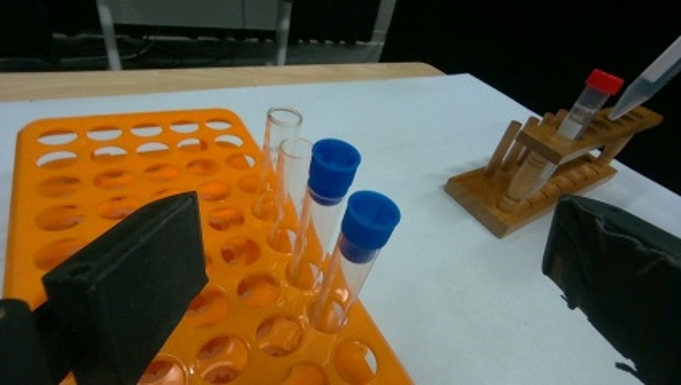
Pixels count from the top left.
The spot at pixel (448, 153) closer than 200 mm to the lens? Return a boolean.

False

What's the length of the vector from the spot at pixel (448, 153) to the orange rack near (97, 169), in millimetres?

319 mm

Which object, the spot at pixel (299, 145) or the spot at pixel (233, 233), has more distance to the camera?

The spot at pixel (233, 233)

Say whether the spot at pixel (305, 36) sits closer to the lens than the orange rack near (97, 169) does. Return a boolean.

False

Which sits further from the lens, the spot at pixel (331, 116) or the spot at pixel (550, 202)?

The spot at pixel (331, 116)

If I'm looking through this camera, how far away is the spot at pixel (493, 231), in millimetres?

290 mm

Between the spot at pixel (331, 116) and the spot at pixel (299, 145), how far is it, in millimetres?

248 mm

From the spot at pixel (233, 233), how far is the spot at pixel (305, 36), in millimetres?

2359 mm

